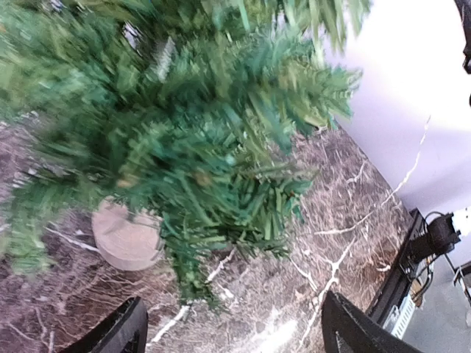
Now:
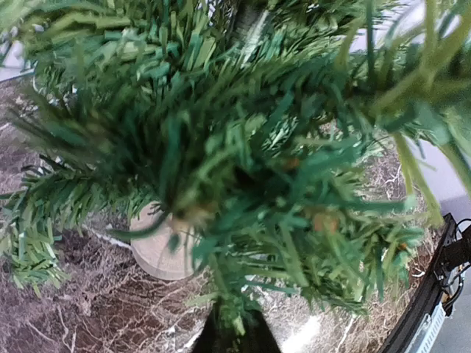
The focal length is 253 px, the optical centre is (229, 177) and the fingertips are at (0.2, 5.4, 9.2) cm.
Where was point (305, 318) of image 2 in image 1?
[266, 312]
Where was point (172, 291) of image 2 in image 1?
[138, 290]
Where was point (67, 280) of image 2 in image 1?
[43, 282]
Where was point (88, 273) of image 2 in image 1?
[61, 275]
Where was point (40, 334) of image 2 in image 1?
[21, 334]
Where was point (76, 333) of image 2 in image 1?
[53, 331]
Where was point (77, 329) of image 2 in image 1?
[54, 328]
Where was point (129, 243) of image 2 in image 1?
[96, 246]
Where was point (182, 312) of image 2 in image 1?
[148, 309]
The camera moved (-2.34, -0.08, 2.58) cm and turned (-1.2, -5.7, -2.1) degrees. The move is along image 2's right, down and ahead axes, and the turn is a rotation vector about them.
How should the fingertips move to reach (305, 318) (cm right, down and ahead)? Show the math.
Same point in image 1: (266, 312)
Lens distortion: too large to triangulate
Depth: about 28.9 cm
Right of the camera: about 10.0 cm
Down from the camera: about 18.6 cm
From the fingertips = (right, down, depth) - fingertips = (10.0, 18.6, 28.9) - (0.2, 5.4, 9.2) = (9.8, 13.2, 19.7) cm
Would closing now pinch that exact spot? no
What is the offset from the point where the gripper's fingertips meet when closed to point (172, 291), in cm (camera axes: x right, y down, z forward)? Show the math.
Same point in image 1: (138, 290)
Lens distortion: too large to triangulate
Depth: about 26.1 cm
Right of the camera: about -6.4 cm
Down from the camera: about 12.9 cm
From the fingertips = (right, down, depth) - fingertips = (-6.4, 12.9, 26.1) - (0.2, 5.4, 9.2) = (-6.6, 7.5, 16.9) cm
Would closing now pinch that exact spot? no
